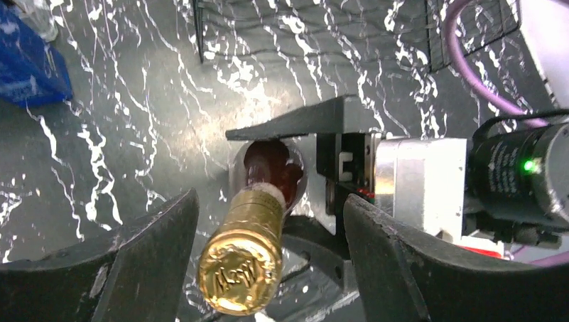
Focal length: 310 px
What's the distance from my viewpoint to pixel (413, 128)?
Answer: About 0.487 m from the camera.
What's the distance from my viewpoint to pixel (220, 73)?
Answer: About 0.417 m from the camera.
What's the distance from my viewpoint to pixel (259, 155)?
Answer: About 0.234 m from the camera.
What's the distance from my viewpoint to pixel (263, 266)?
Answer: About 0.104 m from the camera.
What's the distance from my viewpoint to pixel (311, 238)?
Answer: About 0.219 m from the camera.
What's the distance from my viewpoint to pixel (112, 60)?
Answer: About 0.383 m from the camera.
